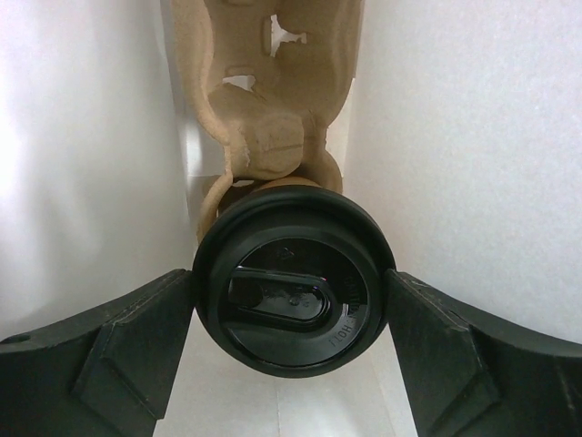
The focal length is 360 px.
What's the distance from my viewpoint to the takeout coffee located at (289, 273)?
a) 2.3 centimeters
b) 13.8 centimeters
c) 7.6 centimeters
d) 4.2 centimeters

b

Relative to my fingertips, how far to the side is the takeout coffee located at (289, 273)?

0.3 centimeters to the right

